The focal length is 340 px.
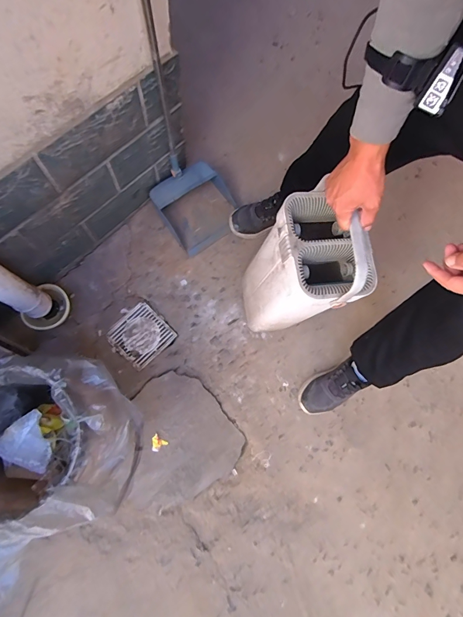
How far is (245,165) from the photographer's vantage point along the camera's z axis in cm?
124.8

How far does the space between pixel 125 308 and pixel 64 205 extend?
38.2 cm

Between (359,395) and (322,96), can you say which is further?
(322,96)

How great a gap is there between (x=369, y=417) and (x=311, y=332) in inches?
12.53

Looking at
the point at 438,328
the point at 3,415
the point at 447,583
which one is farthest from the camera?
the point at 447,583

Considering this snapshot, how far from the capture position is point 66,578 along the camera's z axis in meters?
0.940

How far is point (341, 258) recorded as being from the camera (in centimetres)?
72.3

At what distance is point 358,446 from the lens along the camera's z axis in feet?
3.458

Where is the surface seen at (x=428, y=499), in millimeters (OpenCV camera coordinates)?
(590, 572, 1025)

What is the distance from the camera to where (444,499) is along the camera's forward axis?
102.8 cm

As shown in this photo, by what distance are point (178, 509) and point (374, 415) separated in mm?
663

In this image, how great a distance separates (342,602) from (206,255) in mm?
1101

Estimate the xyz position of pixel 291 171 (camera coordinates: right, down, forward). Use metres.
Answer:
(0.185, -0.424, 1.060)

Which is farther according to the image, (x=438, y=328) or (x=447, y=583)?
(x=447, y=583)

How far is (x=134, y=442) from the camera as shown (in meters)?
0.818

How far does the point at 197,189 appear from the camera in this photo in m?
1.177

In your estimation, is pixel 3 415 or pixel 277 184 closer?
pixel 3 415

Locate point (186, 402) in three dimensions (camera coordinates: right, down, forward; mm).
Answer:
(-141, 296, 1083)

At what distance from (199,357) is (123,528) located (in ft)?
1.749

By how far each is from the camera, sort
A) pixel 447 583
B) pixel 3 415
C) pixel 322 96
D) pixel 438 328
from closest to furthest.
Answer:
pixel 438 328 < pixel 3 415 < pixel 447 583 < pixel 322 96

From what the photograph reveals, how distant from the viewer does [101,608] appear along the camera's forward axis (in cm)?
92.0

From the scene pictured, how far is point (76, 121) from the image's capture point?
2.404ft

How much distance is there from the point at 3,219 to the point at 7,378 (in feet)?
1.150
